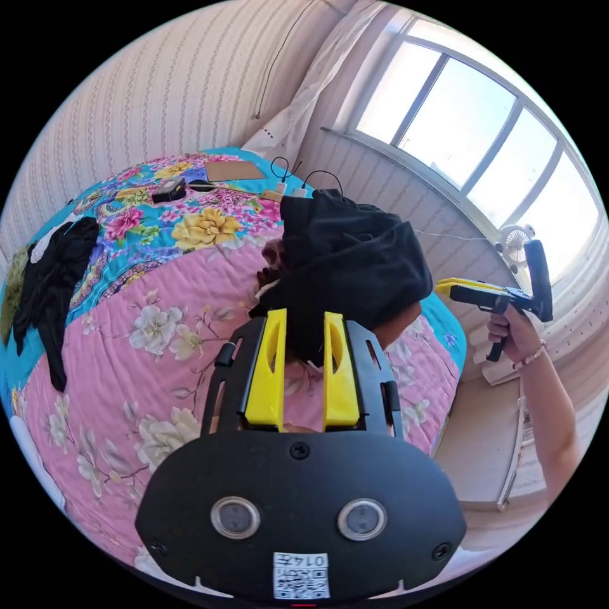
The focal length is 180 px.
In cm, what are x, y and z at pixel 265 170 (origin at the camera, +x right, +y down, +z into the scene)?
(-23.2, -79.6, 82.3)

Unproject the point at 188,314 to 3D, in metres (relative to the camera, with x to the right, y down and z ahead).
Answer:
(-0.259, 0.009, 0.344)

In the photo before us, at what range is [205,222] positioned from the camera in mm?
497

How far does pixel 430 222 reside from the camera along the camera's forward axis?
0.902 m

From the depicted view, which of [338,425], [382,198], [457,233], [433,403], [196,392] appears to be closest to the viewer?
[338,425]

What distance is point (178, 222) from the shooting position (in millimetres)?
463

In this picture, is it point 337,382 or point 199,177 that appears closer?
point 337,382

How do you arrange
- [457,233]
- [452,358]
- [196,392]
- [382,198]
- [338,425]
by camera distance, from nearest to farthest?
[338,425] < [196,392] < [452,358] < [457,233] < [382,198]

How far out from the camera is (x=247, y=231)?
534 millimetres

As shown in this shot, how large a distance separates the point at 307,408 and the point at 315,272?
0.865 ft

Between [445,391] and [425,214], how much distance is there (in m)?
1.042

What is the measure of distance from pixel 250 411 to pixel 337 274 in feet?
0.723

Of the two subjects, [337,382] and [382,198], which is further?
[382,198]

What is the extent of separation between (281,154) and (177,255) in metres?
1.325

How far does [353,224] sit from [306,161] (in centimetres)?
150.6

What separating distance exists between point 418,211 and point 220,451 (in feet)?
4.434

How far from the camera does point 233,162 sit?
79.3 centimetres

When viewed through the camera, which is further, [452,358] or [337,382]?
[452,358]

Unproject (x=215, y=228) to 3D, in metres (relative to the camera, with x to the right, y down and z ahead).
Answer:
(-0.294, -0.265, 0.499)

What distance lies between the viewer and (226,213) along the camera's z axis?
1.808 feet

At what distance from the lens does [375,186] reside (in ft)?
3.379

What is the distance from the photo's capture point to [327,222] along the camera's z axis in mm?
281

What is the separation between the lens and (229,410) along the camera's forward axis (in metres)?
0.061
